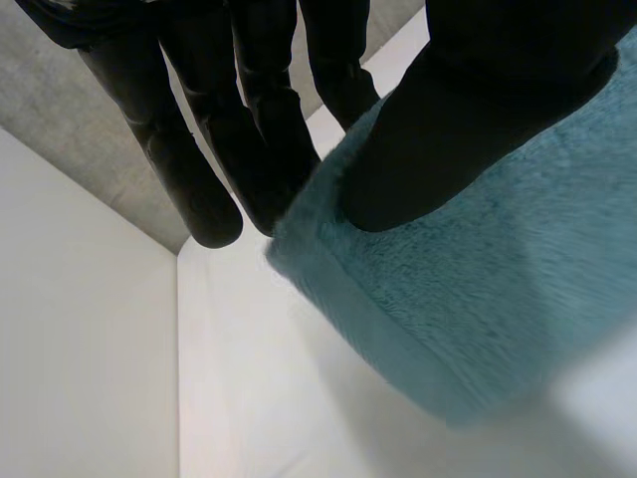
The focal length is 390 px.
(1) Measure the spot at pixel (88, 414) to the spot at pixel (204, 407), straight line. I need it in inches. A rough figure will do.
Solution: 4
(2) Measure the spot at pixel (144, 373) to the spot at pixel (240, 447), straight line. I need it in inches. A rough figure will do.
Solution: 6
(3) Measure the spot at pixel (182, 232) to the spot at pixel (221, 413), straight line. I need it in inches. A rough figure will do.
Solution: 17
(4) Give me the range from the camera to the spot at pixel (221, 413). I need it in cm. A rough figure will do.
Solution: 35
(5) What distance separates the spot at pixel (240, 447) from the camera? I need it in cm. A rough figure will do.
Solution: 31
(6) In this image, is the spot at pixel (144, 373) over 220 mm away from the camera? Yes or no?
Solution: yes
